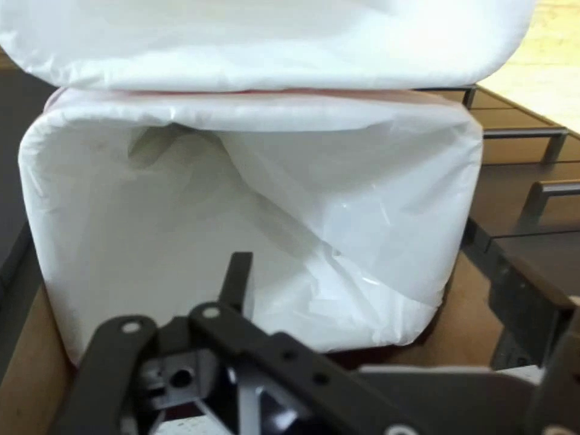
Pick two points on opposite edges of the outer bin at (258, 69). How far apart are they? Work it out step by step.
Physical size ≈ 35.9 cm
Edge pixels: (2, 45), (517, 45)
Size in pixels = 517 − 2 = 515 px
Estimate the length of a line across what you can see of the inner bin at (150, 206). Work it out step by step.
Physical size ≈ 36.6 cm
Edge pixels: (31, 226), (462, 227)
Size in pixels = √((462 − 31)² + (227 − 226)²) = 431 px
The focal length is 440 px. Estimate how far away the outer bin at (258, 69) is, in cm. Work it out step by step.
Distance from the camera = focal length × physical size ÷ size in pixels = 440 × 35.9 ÷ 515 = 30.7 cm
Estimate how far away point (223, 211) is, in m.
0.582
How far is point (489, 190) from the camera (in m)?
0.504
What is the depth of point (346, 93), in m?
0.336
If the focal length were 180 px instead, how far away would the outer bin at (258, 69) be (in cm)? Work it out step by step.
Distance from the camera = focal length × physical size ÷ size in pixels = 180 × 35.9 ÷ 515 = 12.5 cm
